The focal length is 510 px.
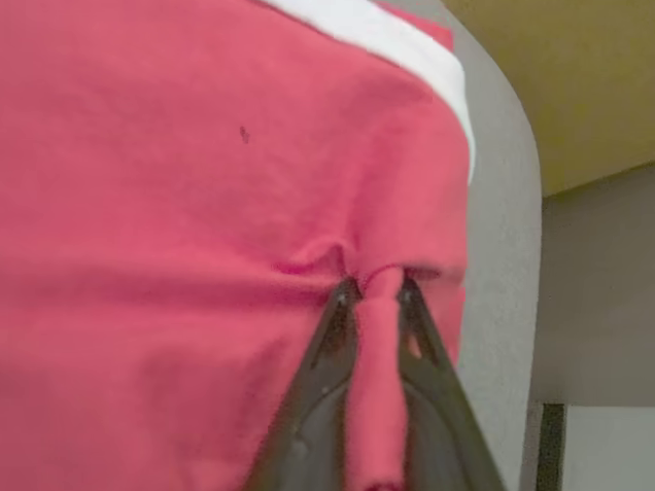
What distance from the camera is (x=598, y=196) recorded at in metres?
0.539

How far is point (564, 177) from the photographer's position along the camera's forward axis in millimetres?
549

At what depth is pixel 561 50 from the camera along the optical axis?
0.414m

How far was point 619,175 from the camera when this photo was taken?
0.529 meters

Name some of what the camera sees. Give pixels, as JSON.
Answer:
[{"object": "garment", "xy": [15, 202]}]

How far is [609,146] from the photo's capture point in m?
0.491

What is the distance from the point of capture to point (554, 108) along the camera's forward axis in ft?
1.533
